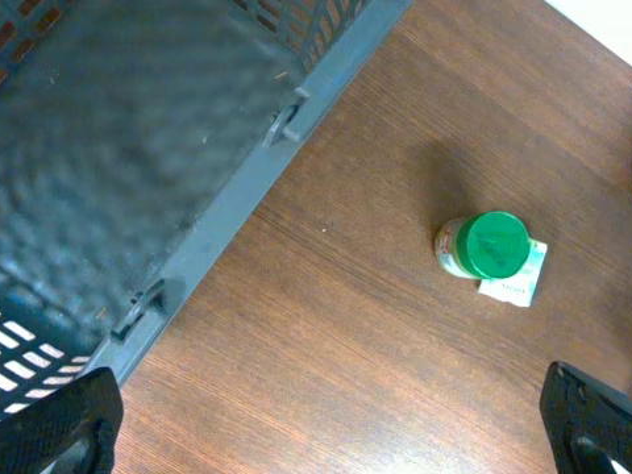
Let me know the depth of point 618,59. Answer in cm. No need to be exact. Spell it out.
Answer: fifty-two centimetres
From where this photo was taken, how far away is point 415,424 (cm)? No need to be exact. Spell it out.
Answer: forty-seven centimetres
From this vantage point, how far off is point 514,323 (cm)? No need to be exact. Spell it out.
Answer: forty-nine centimetres
